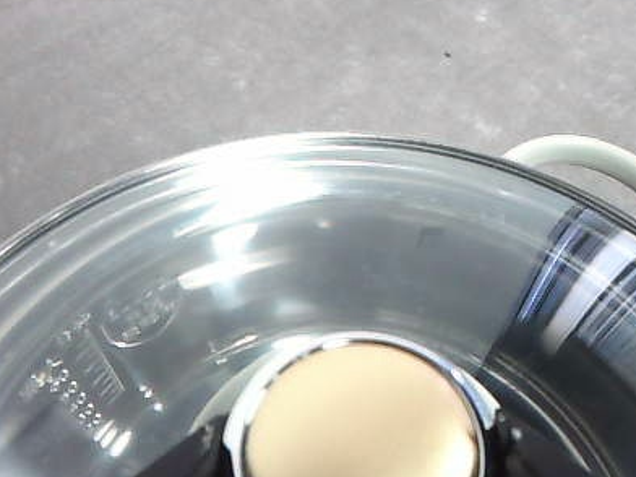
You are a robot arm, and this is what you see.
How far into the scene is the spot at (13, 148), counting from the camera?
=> 402 millimetres
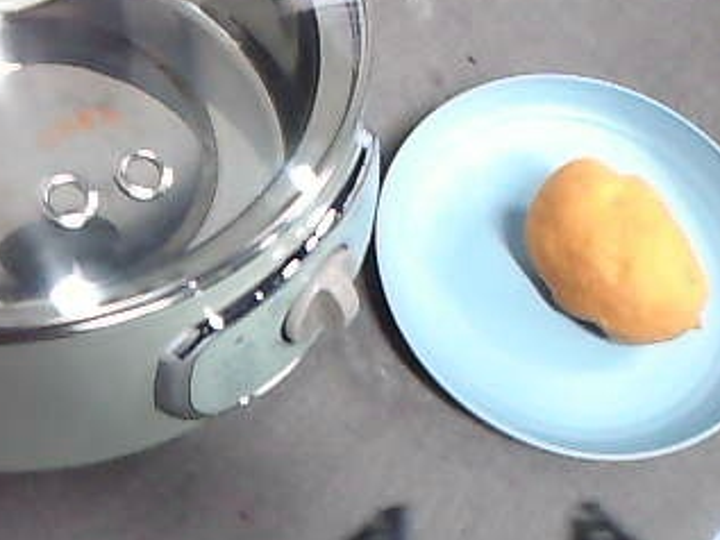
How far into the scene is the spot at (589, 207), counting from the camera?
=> 446 millimetres
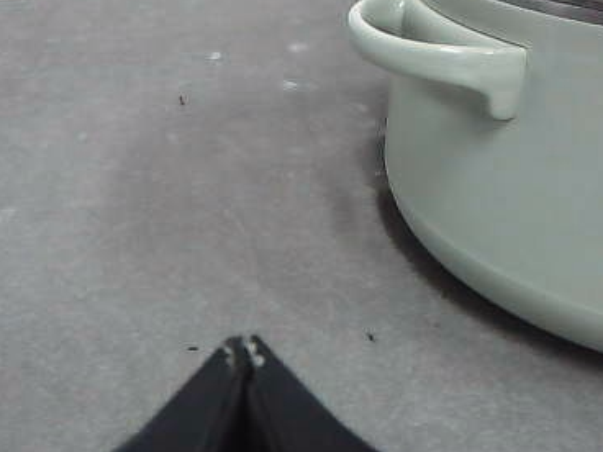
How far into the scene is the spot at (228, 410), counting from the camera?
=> 105 millimetres
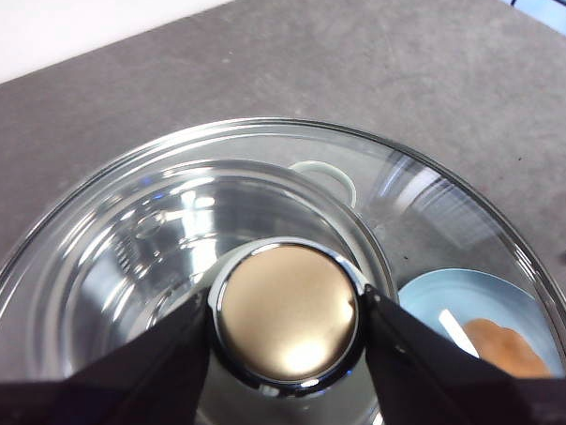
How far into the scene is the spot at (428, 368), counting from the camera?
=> 82 millimetres
